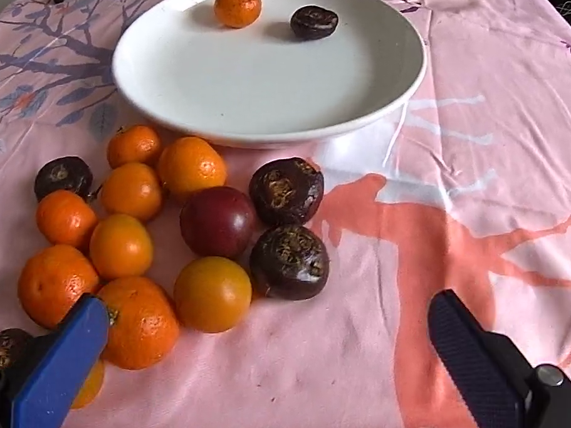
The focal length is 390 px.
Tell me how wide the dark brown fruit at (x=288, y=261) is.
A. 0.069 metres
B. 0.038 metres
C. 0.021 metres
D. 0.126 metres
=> B.
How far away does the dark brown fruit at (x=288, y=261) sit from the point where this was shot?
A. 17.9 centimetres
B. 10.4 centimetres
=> A.
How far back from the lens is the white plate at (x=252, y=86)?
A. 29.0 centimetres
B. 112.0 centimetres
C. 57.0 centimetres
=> A.
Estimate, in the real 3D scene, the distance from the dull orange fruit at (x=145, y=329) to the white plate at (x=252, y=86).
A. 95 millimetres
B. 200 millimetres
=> B.
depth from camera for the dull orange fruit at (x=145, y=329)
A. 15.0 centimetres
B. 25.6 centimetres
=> A.
